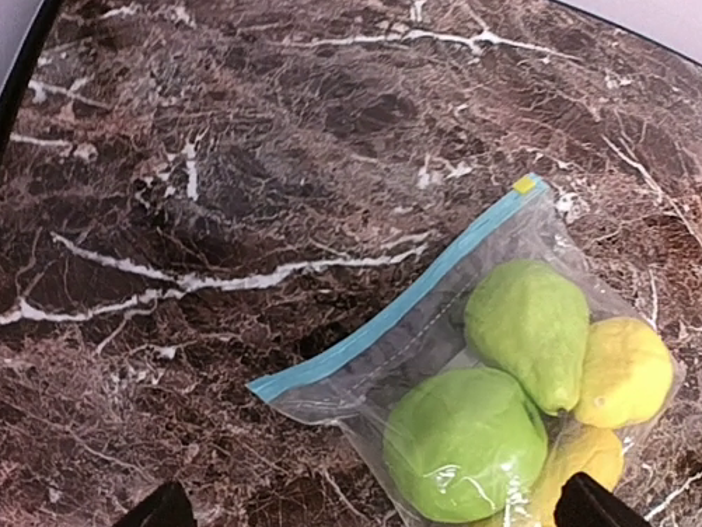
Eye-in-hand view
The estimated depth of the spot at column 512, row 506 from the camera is 196 millimeters.
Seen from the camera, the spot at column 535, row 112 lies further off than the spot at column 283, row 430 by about 113 millimeters.
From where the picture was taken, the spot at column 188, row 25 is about 308 millimeters away.
